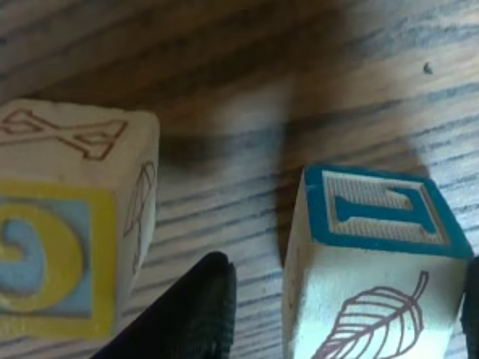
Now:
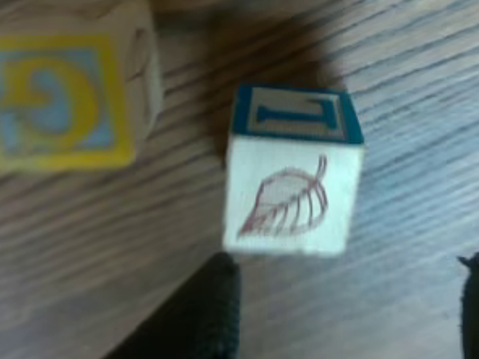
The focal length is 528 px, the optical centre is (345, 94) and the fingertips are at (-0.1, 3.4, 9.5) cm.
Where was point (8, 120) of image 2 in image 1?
out of view
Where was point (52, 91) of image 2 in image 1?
[25, 244]
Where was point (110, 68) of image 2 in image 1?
[106, 226]
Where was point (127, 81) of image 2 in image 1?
[123, 236]
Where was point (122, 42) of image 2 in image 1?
[124, 192]
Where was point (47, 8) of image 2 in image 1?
[37, 131]
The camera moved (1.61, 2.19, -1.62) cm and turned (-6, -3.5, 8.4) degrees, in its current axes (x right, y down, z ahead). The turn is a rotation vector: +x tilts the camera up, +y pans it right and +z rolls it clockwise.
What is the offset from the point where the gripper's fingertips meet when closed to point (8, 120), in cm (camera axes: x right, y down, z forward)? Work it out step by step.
In image 1: out of view, so can't triangulate
Estimated depth ≈ 10.2 cm
Right of the camera = (x - centre x) * depth / focal length = (8 - 345) * 10.2 / 528 = -6.5 cm
Down from the camera = (y - centre y) * depth / focal length = (120 - 94) * 10.2 / 528 = 0.5 cm
From the fingertips = (right, down, depth) - fingertips = (-6.5, 0.5, 10.2) - (-0.1, 3.4, 9.5) = (-6.4, -2.9, 0.7) cm
Would closing now pinch that exact spot? no
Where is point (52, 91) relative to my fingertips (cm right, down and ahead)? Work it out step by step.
In image 1: (25, 244)
Lens distortion: small
Without the rotation = (25, 244) rotated by (6, 3.5, -8.4) degrees = (95, 222)
Disparity in y = 222 - 91 = 131 px
Pixels from centre = 222 - 94 = 128 px
Depth = (focal length * move down - pixels from centre * move ahead) / disparity = (528 * 2.19 - 128 * (-1.62)) / 131 = (1156.32 - (-207.36)) / 131 = 1363.68 / 131 = 10.4 cm
Right of the camera = (x - centre x) * depth / focal length = (52 - 345) * 10.4 / 528 = -5.8 cm
Down from the camera = (y - centre y) * depth / focal length = (91 - 94) * 10.4 / 528 = -0.1 cm
From the fingertips = (right, down, depth) - fingertips = (-5.8, -0.1, 10.4) - (-0.1, 3.4, 9.5) = (-5.7, -3.5, 0.9) cm
Would closing now pinch that exact spot? no
